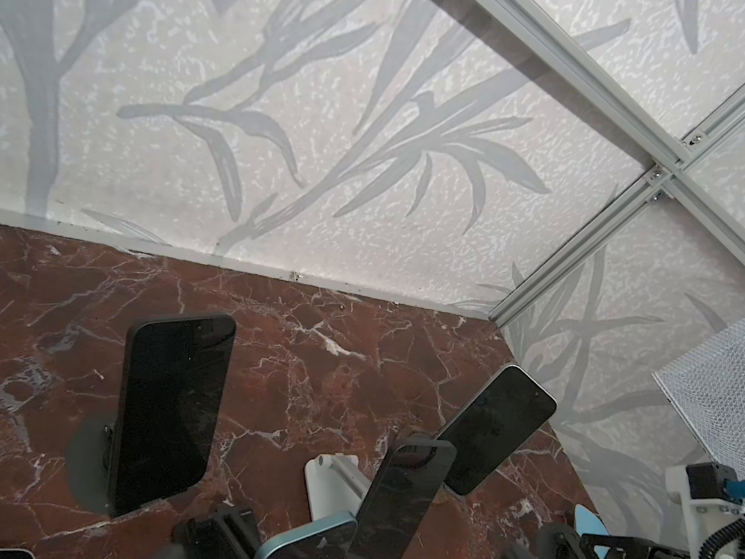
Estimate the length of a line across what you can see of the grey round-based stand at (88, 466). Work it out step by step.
True size ≈ 7.1 cm
Opposite edges: (86, 509), (91, 416)
Size in the image = √((91 − 86)² + (509 − 416)²) = 93 px
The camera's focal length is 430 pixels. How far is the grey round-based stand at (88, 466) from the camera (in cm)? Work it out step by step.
Distance from the camera = focal length × true size ÷ size in the image = 430 × 7.1 ÷ 93 = 32.8 cm
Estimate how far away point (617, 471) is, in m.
0.729
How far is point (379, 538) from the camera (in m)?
0.377
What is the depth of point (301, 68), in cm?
44.1
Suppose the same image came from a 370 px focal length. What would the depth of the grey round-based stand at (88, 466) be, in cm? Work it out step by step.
Distance from the camera = focal length × true size ÷ size in the image = 370 × 7.1 ÷ 93 = 28.2 cm
